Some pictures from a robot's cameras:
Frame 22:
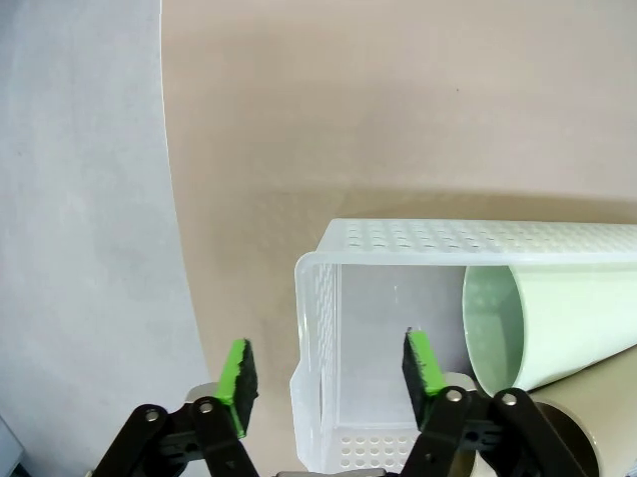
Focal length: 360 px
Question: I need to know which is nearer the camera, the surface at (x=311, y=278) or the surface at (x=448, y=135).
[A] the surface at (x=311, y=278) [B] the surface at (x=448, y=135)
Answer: [A] the surface at (x=311, y=278)

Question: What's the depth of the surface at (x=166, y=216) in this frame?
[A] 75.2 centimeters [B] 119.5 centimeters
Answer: [B] 119.5 centimeters

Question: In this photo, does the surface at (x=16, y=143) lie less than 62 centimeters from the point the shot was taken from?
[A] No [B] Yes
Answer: [A] No

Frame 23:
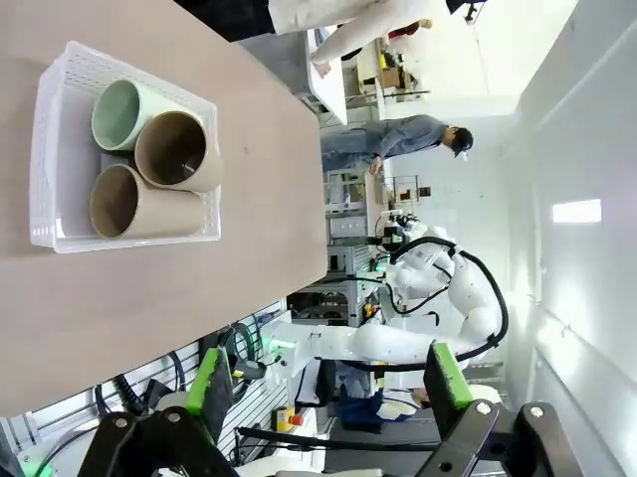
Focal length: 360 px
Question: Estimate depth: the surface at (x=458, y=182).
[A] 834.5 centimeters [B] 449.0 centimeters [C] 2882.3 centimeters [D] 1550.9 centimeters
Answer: [B] 449.0 centimeters

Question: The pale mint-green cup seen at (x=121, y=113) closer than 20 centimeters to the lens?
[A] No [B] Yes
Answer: [A] No

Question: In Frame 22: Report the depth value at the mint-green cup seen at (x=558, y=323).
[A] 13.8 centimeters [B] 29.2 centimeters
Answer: [A] 13.8 centimeters

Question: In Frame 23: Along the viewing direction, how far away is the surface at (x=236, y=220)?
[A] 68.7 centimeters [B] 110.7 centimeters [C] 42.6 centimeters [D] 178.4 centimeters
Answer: [A] 68.7 centimeters

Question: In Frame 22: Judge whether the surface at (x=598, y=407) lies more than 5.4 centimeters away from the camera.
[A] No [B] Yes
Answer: [B] Yes

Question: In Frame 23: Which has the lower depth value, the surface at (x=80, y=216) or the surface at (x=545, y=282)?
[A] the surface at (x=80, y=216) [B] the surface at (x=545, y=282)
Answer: [A] the surface at (x=80, y=216)

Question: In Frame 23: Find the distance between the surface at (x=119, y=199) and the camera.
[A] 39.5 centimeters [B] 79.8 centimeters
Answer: [A] 39.5 centimeters

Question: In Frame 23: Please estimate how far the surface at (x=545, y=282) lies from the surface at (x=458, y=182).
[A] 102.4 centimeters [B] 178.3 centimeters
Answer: [B] 178.3 centimeters

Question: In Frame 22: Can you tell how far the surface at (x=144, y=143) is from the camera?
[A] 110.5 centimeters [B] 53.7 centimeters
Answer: [A] 110.5 centimeters

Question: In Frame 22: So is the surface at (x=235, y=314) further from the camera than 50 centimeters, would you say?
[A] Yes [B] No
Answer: [B] No

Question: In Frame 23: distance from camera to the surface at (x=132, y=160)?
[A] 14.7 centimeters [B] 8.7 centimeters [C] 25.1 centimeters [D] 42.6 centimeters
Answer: [D] 42.6 centimeters

